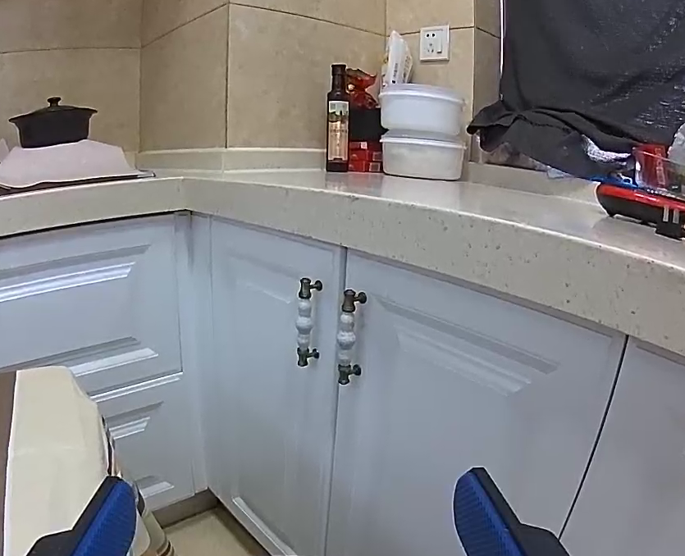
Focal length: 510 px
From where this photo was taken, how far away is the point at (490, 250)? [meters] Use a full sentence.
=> The camera is separated from the point at (490, 250) by 0.426 m.
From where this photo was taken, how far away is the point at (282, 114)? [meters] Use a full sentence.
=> The camera is separated from the point at (282, 114) by 1.060 m.
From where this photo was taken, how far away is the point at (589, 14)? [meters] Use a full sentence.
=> The camera is separated from the point at (589, 14) by 0.885 m.
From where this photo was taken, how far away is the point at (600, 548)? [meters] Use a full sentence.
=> The camera is separated from the point at (600, 548) by 0.389 m.
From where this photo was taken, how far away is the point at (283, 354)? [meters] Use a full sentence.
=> The camera is separated from the point at (283, 354) by 0.738 m.
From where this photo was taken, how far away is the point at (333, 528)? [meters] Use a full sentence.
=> The camera is separated from the point at (333, 528) by 0.711 m.
